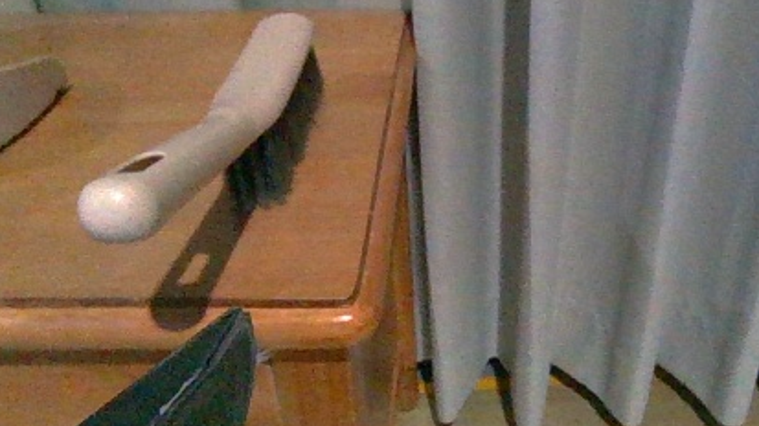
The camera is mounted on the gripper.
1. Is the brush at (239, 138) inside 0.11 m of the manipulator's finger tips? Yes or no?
No.
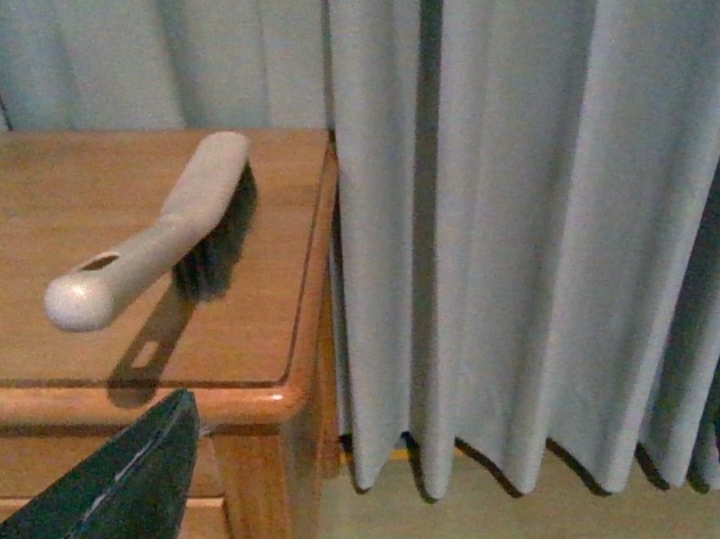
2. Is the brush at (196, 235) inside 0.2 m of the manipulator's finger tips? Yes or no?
No.
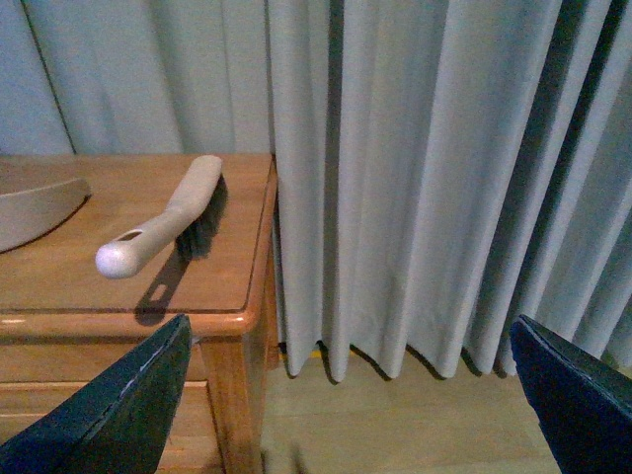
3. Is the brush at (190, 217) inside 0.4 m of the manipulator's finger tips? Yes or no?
Yes.
